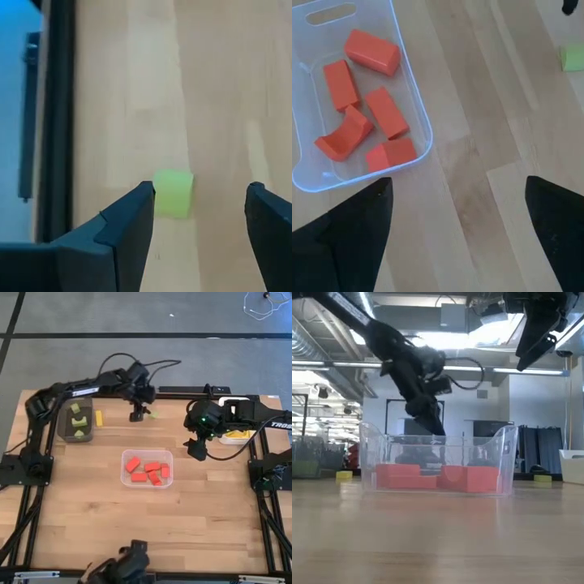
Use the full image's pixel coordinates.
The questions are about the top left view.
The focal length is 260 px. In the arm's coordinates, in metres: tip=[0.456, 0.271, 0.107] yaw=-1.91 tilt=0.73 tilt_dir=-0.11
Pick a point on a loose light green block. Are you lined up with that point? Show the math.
Loose light green block: at (173, 193)
Going straight down, the gripper lands at: (216, 218)
Gap right in the image ≈ -0.031 m
Gap up in the image ≈ 0.018 m
Image right, in the arm's axes = (cos(yaw), sin(yaw)) = (cos(-1.91), sin(-1.91)) = (-0.333, -0.943)
Image up, in the arm's axes = (-sin(yaw), cos(yaw)) = (0.943, -0.333)
Move = gap right × image right + gap up × image up = -0.031 × (-0.333, -0.943) + 0.018 × (0.943, -0.333) = (0.027, 0.023) m
New position = tip + move = (0.456, 0.271) + (0.027, 0.023) = (0.483, 0.294) m
Distance to move = √(0.027² + 0.023²) = 0.035 m
Lined up (within 0.02 m)? 0.035 ≥ 0.02, so no
